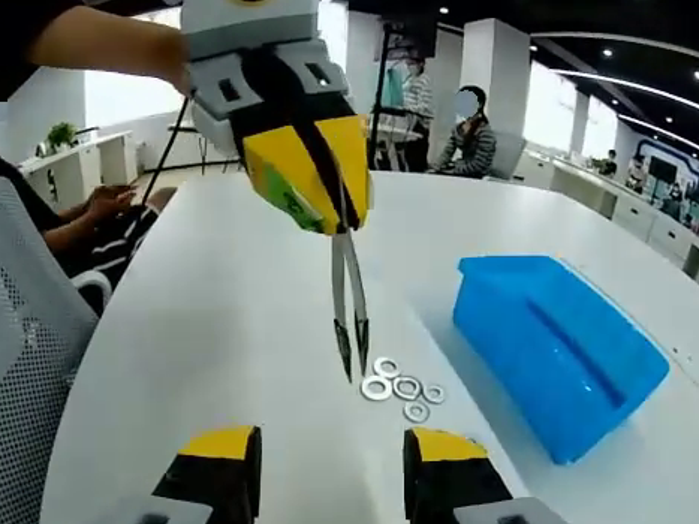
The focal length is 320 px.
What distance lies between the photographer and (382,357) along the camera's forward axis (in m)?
0.207

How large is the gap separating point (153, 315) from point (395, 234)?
0.293m

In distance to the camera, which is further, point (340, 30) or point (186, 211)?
point (340, 30)

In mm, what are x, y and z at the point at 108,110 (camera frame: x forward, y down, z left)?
(3098, -2249, 3323)

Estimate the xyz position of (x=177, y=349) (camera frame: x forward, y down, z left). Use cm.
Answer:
(19.0, 5.9, 12.0)

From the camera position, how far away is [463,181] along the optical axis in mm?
763

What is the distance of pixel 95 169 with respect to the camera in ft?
7.991

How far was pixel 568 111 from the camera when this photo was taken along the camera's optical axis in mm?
4340

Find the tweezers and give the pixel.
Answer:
(358, 297)

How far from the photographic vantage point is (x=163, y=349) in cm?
18.8

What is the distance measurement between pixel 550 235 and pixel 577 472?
1.519 ft

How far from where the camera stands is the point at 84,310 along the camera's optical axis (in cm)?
19.4

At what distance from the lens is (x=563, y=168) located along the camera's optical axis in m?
2.476

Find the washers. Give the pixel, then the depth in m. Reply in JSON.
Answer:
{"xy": [401, 387], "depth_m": 0.185}

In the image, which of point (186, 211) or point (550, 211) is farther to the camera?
point (550, 211)

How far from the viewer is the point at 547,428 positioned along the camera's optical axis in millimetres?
143

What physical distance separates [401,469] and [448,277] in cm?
21.5

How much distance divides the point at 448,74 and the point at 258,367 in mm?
5169

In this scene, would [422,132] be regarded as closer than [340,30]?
Yes
